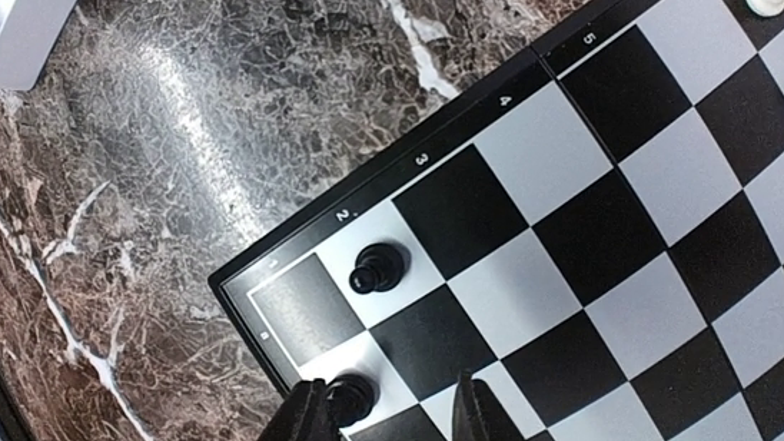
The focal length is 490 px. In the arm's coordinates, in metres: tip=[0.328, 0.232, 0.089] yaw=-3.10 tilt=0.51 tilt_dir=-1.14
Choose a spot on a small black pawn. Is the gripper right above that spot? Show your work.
Small black pawn: at (378, 272)
Spot straight below the gripper: (429, 319)
Gap right in the image ~ -0.014 m
Gap up in the image ~ 0.019 m
Image right, in the arm's axes = (cos(yaw), sin(yaw)) = (cos(-3.10), sin(-3.10)) = (-0.999, -0.042)
Image up, in the arm's axes = (-sin(yaw), cos(yaw)) = (0.042, -0.999)
Move = gap right * image right + gap up * image up = -0.014 * (-0.999, -0.042) + 0.019 * (0.042, -0.999) = (0.015, -0.018) m
New position = tip + move = (0.328, 0.232) + (0.015, -0.018) = (0.343, 0.214) m
Distance to move = sqrt(0.015**2 + (-0.018)**2) = 0.023 m
Lined up (within 0.02 m)? 0.023 >= 0.02, so no
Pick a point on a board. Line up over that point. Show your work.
Board: at (623, 219)
Spot straight below the gripper: (429, 319)
Gap right in the image ~ 0.060 m
Gap up in the image ~ 0.033 m
Image right, in the arm's axes = (cos(yaw), sin(yaw)) = (cos(-3.10), sin(-3.10)) = (-0.999, -0.042)
Image up, in the arm's axes = (-sin(yaw), cos(yaw)) = (0.042, -0.999)
Move = gap right * image right + gap up * image up = 0.060 * (-0.999, -0.042) + 0.033 * (0.042, -0.999) = (-0.059, -0.035) m
New position = tip + move = (0.328, 0.232) + (-0.059, -0.035) = (0.269, 0.197) m
Distance to move = sqrt((-0.059)**2 + (-0.035)**2) = 0.069 m
Lined up before moving (within 0.02 m)? 0.069 >= 0.02, so no
